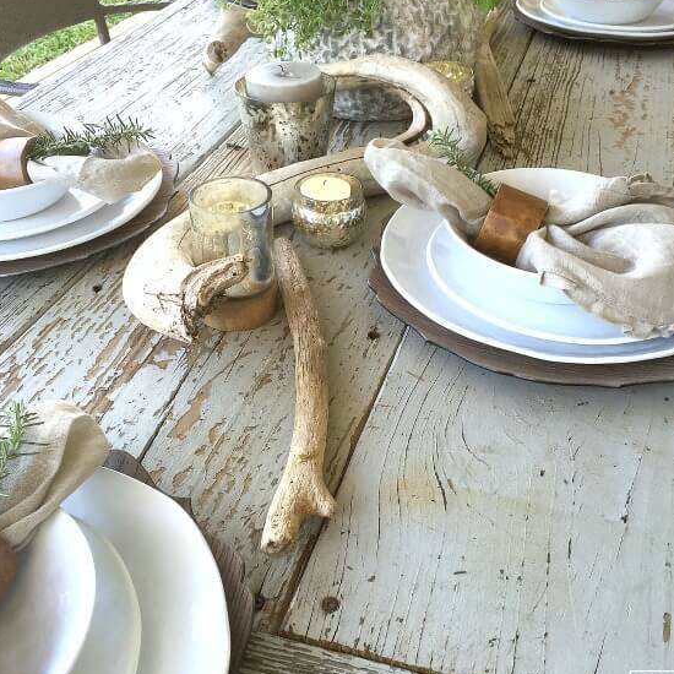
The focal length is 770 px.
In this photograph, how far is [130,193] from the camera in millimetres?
766

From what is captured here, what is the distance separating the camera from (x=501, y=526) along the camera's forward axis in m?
0.55

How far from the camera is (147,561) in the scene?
0.48m

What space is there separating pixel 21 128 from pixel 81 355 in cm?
30

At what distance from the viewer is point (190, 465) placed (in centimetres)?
60

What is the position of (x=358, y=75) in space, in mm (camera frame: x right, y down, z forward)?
(28, -341, 992)

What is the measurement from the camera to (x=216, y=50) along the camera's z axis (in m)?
1.19

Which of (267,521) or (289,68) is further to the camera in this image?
(289,68)

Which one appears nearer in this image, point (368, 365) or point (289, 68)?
point (368, 365)

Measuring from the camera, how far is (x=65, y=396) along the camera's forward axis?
2.17ft

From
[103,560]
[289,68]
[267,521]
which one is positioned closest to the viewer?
[103,560]

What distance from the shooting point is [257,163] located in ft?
3.13

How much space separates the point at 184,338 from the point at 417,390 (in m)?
0.21

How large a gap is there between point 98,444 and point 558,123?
854 millimetres

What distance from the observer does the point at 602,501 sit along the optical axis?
1.84ft

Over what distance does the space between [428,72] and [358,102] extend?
156 mm

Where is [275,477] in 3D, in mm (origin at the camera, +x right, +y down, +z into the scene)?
(-47, 108, 591)

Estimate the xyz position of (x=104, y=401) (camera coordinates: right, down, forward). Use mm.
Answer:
(-199, 55, 661)

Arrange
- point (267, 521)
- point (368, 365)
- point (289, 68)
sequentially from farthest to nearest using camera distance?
point (289, 68)
point (368, 365)
point (267, 521)

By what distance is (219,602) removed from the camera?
0.45 meters

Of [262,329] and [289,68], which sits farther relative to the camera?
[289,68]

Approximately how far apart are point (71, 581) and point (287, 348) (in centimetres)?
33

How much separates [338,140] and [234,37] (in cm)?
29
